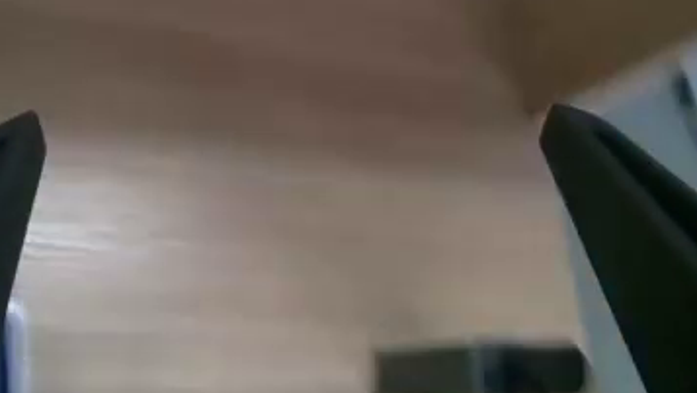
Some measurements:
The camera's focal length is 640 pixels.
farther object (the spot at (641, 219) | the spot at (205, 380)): The spot at (205, 380).
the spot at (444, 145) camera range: 56.3cm.
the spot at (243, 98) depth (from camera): 46.4cm.
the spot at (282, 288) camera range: 44.3cm.
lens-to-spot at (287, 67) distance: 49.3cm.
